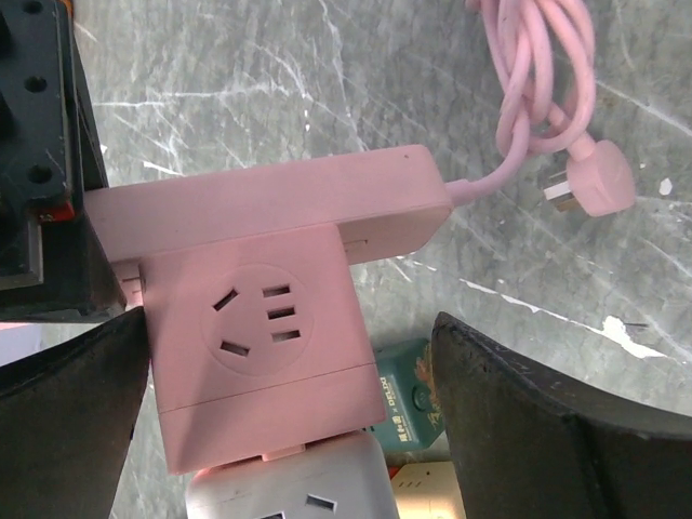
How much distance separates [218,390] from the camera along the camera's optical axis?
0.392 feet

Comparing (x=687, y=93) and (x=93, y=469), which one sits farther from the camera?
(x=687, y=93)

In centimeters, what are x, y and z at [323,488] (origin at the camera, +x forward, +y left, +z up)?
(12.1, 0.6, -6.0)

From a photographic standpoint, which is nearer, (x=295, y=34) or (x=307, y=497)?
(x=307, y=497)

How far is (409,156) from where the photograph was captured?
155 mm

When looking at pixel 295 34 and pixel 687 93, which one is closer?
pixel 687 93

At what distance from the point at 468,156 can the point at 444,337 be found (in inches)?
7.58

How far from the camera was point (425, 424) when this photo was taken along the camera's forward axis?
27.8cm

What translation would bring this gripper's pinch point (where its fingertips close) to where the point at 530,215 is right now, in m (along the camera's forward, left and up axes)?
(0.138, -0.126, 0.044)

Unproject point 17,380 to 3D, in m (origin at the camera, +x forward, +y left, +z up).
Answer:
(0.081, 0.061, -0.022)

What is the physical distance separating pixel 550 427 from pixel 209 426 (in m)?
0.081

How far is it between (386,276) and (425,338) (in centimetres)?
5.2

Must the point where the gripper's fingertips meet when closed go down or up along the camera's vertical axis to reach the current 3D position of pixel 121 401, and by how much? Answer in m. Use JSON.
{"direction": "down", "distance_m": 0.019}

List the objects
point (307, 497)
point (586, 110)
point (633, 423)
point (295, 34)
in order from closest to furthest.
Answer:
point (633, 423), point (307, 497), point (586, 110), point (295, 34)

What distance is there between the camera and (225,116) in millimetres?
391

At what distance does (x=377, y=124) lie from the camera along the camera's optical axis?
1.070 ft

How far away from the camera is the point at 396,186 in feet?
0.489

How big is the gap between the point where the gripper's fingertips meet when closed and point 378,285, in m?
0.195

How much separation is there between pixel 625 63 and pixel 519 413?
0.242 m

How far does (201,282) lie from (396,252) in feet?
0.248

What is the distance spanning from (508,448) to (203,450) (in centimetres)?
7.3

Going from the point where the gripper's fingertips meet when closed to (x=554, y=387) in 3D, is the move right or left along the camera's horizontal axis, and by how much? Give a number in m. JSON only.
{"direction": "right", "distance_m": 0.055}

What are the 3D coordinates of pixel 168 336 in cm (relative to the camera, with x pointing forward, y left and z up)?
(12.2, 4.8, -2.1)

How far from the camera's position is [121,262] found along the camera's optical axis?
0.128m

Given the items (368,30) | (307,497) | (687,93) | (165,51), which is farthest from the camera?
(165,51)

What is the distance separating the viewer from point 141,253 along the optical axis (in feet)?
0.421

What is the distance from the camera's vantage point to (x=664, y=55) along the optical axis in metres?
0.248
